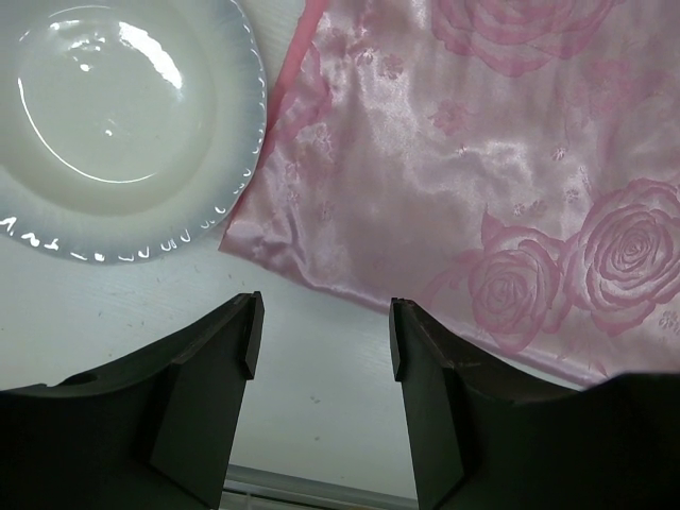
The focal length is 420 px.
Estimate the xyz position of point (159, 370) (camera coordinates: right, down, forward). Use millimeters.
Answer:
(-35, 22, 80)

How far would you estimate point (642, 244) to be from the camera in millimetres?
351

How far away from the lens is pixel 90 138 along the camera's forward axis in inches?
11.20

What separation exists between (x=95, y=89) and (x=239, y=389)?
25.1 cm

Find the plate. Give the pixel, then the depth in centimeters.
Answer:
(129, 117), 28.3 centimeters

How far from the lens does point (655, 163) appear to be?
1.083 feet

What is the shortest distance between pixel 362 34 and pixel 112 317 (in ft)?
0.915

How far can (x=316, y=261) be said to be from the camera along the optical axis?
0.315m

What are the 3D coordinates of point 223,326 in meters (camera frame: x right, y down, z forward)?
(-0.032, 0.018, 0.113)

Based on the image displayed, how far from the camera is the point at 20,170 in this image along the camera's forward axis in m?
0.272

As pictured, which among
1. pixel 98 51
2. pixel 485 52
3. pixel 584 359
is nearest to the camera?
pixel 98 51

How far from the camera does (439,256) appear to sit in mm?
333

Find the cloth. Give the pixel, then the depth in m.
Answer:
(478, 159), 0.316 m

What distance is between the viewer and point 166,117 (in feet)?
0.934

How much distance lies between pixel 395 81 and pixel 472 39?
62 mm

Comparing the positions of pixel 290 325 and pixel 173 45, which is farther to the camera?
pixel 290 325

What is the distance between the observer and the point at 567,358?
14.36 inches

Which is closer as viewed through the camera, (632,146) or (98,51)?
(98,51)

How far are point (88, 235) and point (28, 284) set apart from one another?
0.274ft
